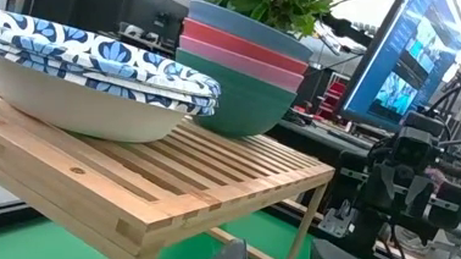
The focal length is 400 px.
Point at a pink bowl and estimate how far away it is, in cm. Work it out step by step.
Location: (257, 69)
Edge pixels: (179, 43), (299, 84)
Size in pixels = sqrt((299 - 179)^2 + (84 - 43)^2) = 127 px
Actual size: about 13.3 cm
Distance from the camera = focal length * actual size / size in pixels = 400 * 13.3 / 127 = 41.9 cm
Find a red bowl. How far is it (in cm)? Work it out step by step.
Location: (198, 31)
Edge pixels: (185, 26), (303, 70)
Size in pixels = sqrt((303 - 185)^2 + (70 - 26)^2) = 126 px
Actual size: about 13.2 cm
Distance from the camera = focal length * actual size / size in pixels = 400 * 13.2 / 126 = 41.9 cm
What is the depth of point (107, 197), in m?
0.180
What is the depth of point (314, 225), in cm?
77.2
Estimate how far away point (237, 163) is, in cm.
34.4
